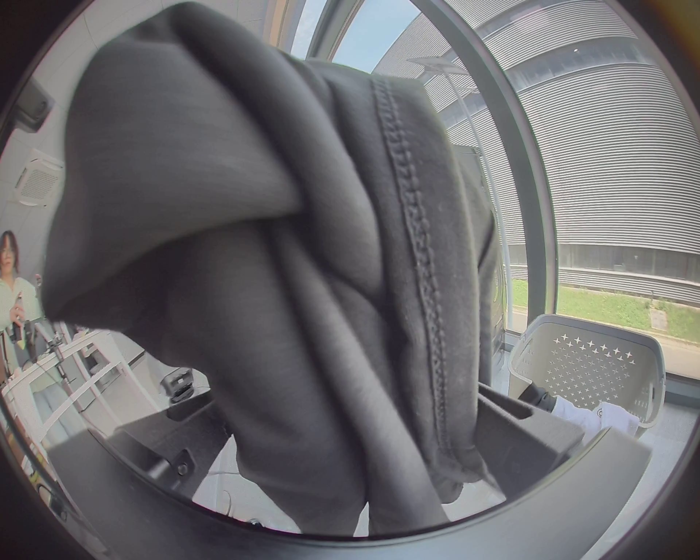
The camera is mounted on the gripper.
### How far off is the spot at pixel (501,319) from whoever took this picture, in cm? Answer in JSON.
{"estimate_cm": 55.7}

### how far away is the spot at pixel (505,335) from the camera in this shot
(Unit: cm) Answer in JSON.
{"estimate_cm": 60.6}

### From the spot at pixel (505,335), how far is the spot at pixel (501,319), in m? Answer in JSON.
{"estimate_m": 0.127}

